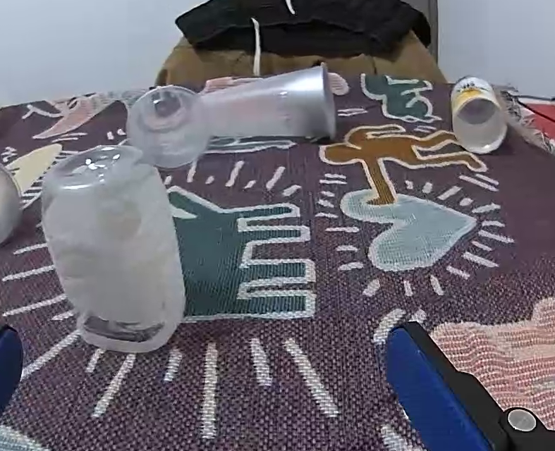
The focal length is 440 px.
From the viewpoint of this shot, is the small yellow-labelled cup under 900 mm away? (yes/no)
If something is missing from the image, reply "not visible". Yes.
